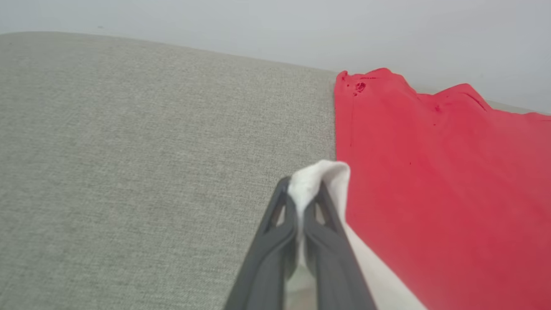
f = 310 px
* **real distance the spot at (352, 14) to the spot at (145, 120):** 0.374m.
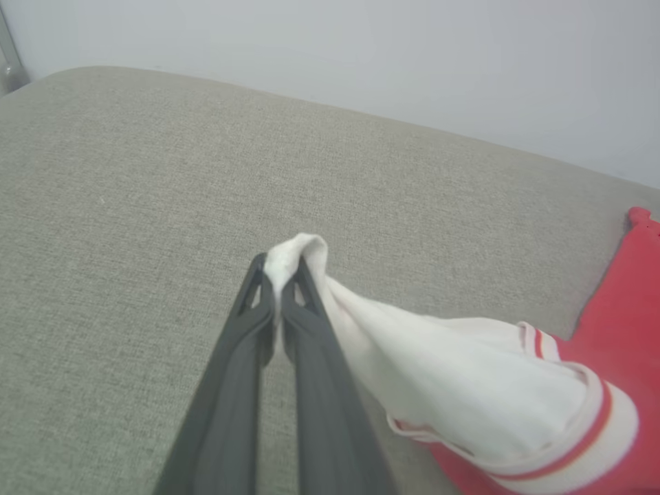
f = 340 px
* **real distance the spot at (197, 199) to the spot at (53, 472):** 0.167m.
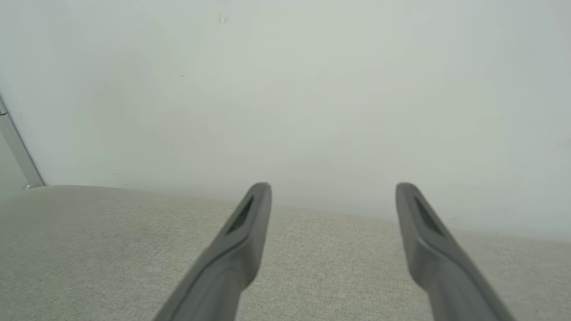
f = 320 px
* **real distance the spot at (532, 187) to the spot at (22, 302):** 0.668m.
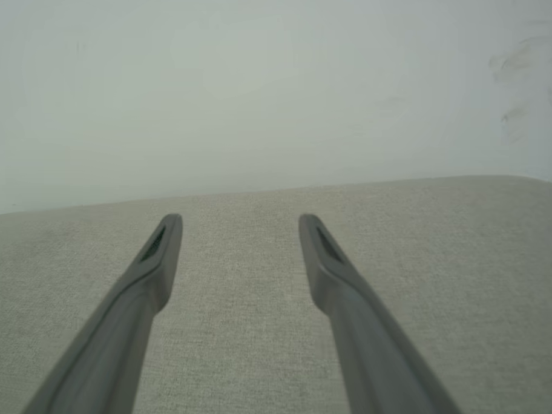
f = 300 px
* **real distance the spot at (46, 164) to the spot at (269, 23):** 0.575m.
